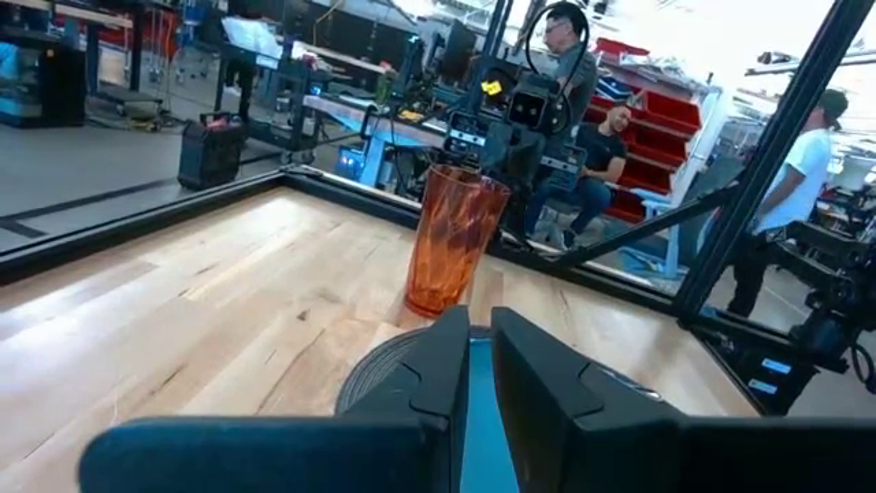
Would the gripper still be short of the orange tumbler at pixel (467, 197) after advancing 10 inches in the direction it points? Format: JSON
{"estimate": true}
